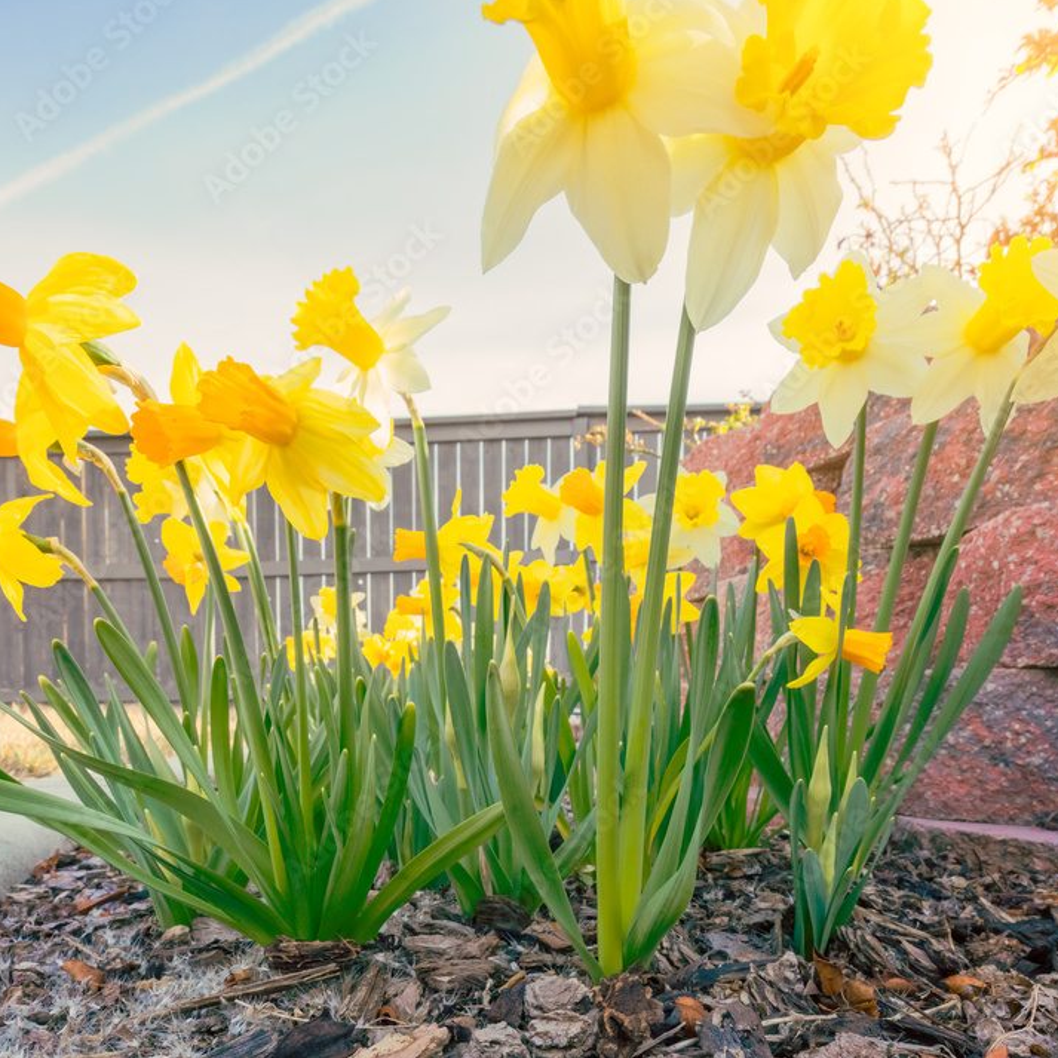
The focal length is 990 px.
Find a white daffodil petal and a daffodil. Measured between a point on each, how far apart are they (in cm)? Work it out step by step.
White daffodil petal: pixel (622, 193), depth ≈ 25.1 cm
Daffodil: pixel (800, 100), depth ≈ 25.0 cm
Difference across the image ≈ 5.0 cm
Depth difference = 25.1 - 25.0 = 0.1 cm
Distance = sqrt(difference across the image^2 + depth difference^2) = sqrt(5.0^2 + 0.1^2) = 5.0 cm
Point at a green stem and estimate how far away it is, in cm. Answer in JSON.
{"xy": [613, 638], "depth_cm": 32.4}
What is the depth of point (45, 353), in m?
0.308
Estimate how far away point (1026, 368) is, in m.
0.396
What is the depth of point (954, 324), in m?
0.402
